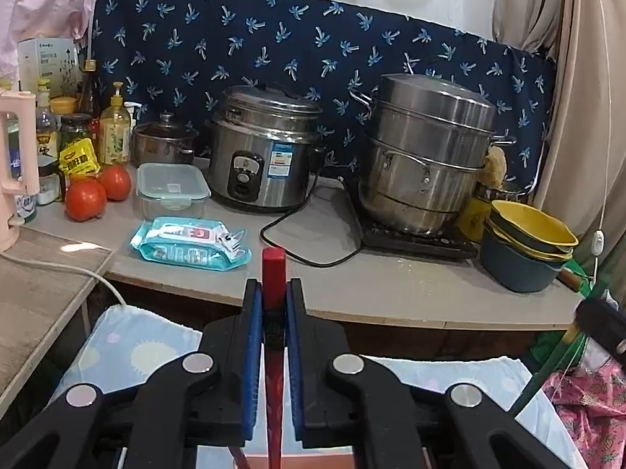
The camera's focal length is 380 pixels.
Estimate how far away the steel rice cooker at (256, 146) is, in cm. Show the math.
Real size: about 25.7 cm
Edge pixels: (212, 142), (322, 154)
Apparent size = sqrt((322 - 212)^2 + (154 - 142)^2) = 111 px
Depth = focal length * real size / apparent size = 380 * 25.7 / 111 = 88.0 cm
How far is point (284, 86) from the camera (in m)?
1.044
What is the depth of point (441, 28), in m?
0.953
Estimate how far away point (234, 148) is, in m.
0.813
